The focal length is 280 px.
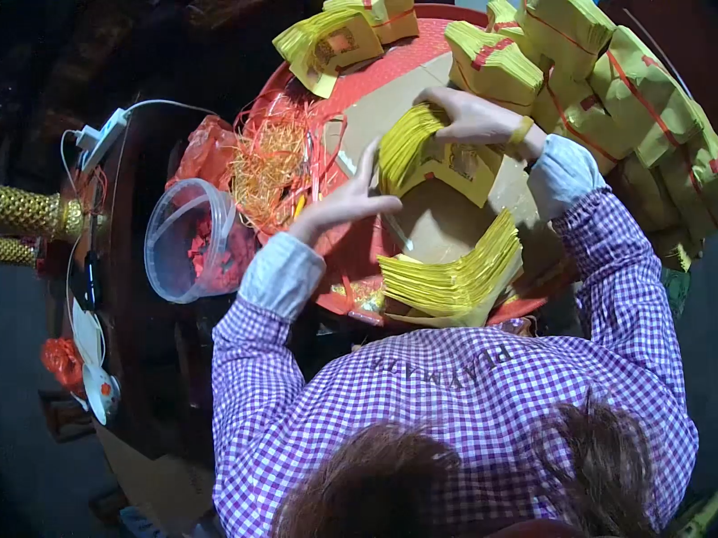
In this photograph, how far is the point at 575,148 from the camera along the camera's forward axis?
0.222 metres

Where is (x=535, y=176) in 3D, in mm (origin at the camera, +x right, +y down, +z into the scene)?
(194, -104, 249)

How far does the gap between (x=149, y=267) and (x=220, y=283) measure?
164 mm

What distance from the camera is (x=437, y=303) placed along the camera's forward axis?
0.294m

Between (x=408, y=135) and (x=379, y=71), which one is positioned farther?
(x=379, y=71)

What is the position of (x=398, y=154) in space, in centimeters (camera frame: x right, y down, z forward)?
(4.9, -14.4, 32.4)

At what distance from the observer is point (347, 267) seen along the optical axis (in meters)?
0.472

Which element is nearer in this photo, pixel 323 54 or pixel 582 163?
pixel 582 163

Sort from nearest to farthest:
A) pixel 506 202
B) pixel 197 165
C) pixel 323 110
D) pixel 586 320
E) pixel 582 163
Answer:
pixel 582 163 < pixel 586 320 < pixel 506 202 < pixel 197 165 < pixel 323 110

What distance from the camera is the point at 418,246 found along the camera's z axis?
16.90 inches

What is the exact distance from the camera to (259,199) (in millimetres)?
484

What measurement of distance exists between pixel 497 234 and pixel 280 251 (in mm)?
267

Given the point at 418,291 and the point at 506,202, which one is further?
the point at 506,202

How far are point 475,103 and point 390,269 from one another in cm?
22.3

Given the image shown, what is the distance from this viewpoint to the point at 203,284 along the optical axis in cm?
40.2

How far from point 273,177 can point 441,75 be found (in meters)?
0.397

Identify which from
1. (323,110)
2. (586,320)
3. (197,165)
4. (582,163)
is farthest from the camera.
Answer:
(323,110)

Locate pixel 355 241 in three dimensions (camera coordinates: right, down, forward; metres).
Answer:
(-0.006, -0.047, 0.468)

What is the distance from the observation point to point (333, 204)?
0.353 meters

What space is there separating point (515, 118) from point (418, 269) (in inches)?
8.28

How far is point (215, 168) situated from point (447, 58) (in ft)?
1.773

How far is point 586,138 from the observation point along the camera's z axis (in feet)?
0.952

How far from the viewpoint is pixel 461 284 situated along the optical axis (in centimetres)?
29.3
